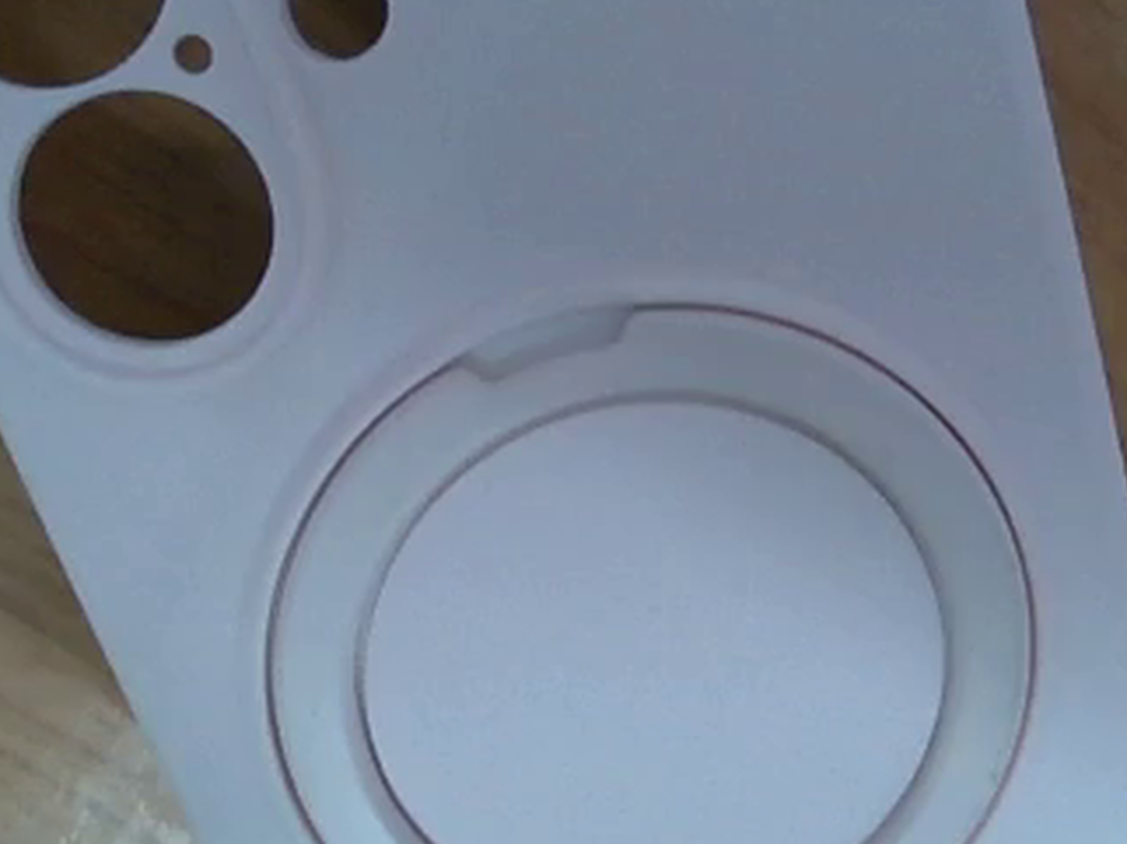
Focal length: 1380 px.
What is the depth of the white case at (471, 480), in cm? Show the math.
Physical span: about 7.4 cm
Edges: (69, 566), (1092, 348)
Span in the image = sqrt((1092 - 69)^2 + (566 - 348)^2) = 1046 px
Depth = focal length * physical span / span in the image = 1380 * 7.4 / 1046 = 9.8 cm
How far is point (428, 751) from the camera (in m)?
0.102
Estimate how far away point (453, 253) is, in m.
0.092
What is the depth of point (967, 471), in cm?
10.0
